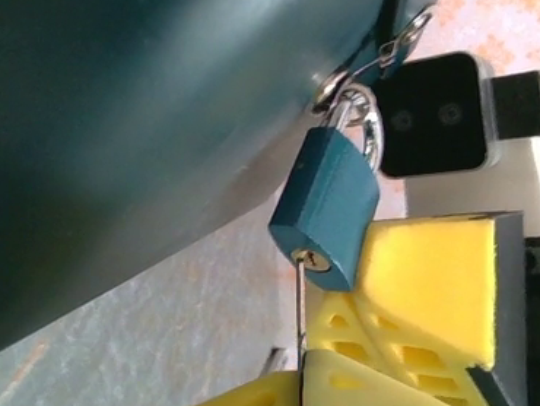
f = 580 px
[request] Range to pixel (405, 371) in millimetres? Roughly is fine. Answer in JSON.
[reply] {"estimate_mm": 136}
[request] Distance of pixel (388, 108) from the lens in millimetres? Roughly is fine. Answer in JSON.
[reply] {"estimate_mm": 207}
[request] Distance, pixel (405, 371) to pixel (321, 154) in millimetres? Roughly is fine. Answer in JSON.
[reply] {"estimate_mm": 60}
[request] How long would a straight line from pixel (466, 175) to pixel (505, 8) be in millimetres? Roughly is fine. Answer in JSON.
[reply] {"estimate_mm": 594}
[request] Who's farther from the camera here, pixel (505, 8) or pixel (466, 175)? Answer in JSON.
[reply] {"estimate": "pixel (505, 8)"}
